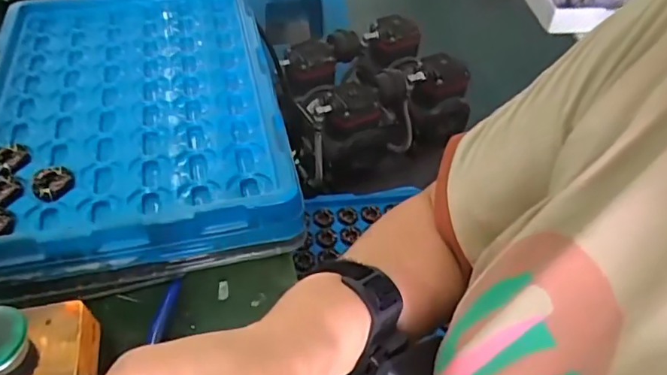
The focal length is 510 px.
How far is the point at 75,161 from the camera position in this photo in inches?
16.37

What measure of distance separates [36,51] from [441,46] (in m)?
0.97

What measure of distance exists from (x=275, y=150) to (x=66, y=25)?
34.8cm

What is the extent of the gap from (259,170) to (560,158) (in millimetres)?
232

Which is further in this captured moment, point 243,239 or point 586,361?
point 243,239

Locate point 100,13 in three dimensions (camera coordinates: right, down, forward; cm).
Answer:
(-27.6, -20.5, 58.7)

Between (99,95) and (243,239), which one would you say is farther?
(99,95)

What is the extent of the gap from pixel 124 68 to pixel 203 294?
0.27 m

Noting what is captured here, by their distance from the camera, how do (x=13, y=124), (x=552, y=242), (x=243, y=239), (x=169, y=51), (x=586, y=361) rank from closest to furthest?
(x=586, y=361)
(x=552, y=242)
(x=243, y=239)
(x=13, y=124)
(x=169, y=51)

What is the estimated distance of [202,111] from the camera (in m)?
0.47

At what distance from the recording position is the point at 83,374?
11.38 inches

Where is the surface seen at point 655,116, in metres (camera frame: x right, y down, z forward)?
(0.132, -0.029, 0.221)

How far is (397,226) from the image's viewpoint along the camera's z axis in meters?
0.37

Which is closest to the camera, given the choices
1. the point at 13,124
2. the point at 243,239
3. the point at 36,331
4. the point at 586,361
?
the point at 586,361

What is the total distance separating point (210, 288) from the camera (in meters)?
0.39

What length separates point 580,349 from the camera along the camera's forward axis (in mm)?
220

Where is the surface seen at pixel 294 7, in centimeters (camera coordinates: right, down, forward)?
(-12.5, -55.6, 158.5)

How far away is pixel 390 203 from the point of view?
0.83 meters

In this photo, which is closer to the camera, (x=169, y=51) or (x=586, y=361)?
(x=586, y=361)

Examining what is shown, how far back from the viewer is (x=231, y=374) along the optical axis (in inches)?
7.81

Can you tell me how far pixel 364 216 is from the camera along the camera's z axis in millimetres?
802

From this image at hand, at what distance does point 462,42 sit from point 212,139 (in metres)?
1.07

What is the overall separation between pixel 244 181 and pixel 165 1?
0.31 meters
